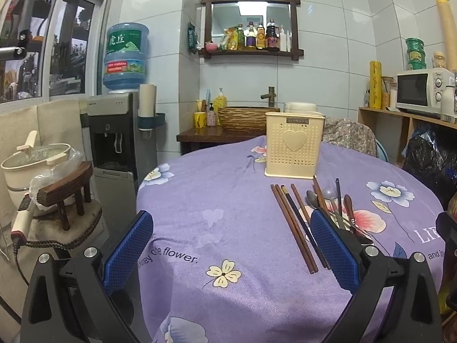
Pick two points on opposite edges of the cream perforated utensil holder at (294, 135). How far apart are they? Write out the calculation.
True span ≈ 13.1 cm
Edge pixels: (266, 144), (320, 147)
Apparent span = √((320 − 266)² + (147 − 144)²) = 54 px
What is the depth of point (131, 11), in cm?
95.2
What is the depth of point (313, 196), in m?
0.351
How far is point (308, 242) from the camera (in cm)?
24.5
